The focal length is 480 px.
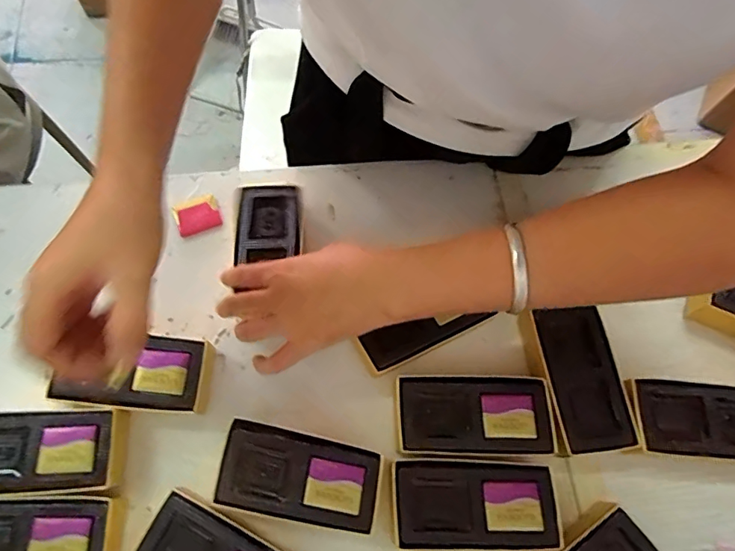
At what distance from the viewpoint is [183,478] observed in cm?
35.7

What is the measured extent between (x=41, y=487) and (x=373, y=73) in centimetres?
38.1

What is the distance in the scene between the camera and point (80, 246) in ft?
0.771

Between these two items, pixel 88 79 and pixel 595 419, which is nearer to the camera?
pixel 595 419

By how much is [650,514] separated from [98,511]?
0.405m

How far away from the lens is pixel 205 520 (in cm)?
32.5

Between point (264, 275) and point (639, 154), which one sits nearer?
point (264, 275)

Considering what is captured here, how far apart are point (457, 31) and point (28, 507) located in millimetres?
403

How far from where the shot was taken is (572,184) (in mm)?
508

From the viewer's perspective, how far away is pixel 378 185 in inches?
18.56

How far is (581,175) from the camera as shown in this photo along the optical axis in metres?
0.508

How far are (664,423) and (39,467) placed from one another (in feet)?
1.517

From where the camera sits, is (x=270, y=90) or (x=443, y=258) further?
(x=270, y=90)

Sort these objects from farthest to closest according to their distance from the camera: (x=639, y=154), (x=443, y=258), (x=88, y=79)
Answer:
(x=88, y=79), (x=639, y=154), (x=443, y=258)

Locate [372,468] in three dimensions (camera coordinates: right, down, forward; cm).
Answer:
(0.3, 13.9, 34.7)

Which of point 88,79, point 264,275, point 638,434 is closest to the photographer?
point 264,275

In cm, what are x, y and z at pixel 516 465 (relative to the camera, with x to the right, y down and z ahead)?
(10.7, 13.8, 35.8)

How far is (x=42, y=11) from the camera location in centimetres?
143.6

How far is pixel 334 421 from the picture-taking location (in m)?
0.385

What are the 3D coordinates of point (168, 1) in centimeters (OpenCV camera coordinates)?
(-11.6, -15.9, 27.2)

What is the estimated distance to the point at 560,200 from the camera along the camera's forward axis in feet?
1.669

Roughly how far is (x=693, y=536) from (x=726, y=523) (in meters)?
0.029

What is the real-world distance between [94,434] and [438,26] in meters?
0.350
